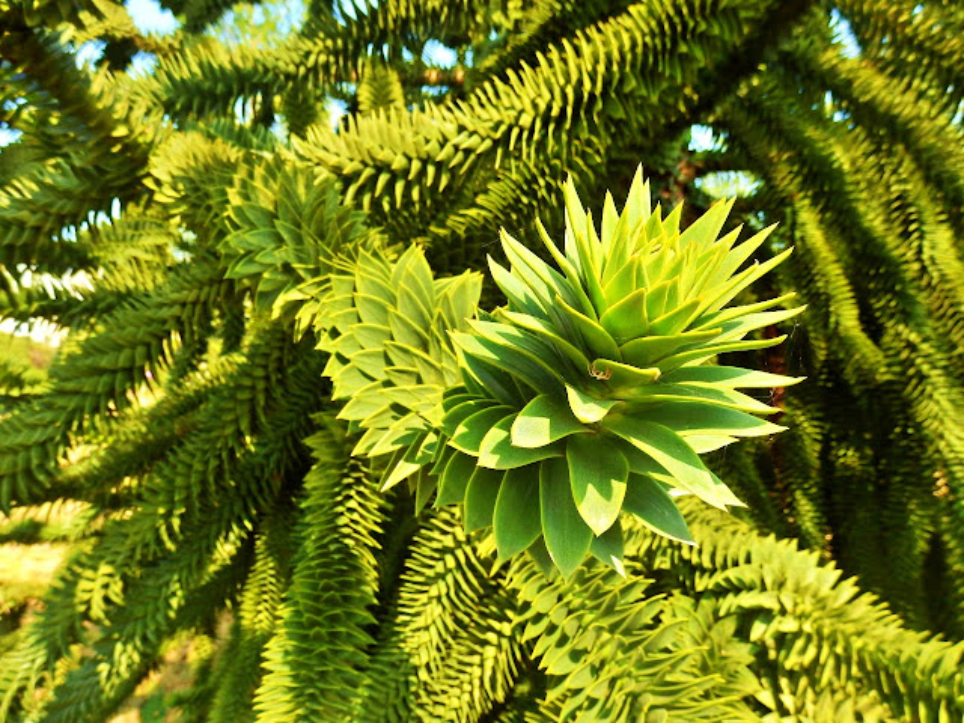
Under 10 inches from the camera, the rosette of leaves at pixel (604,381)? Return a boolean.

true

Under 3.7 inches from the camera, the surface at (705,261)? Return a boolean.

false

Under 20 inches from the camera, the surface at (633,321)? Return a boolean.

true

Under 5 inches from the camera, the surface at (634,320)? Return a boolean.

false

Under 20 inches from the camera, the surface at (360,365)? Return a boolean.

true

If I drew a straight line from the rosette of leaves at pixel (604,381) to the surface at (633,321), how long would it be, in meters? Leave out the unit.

0.023

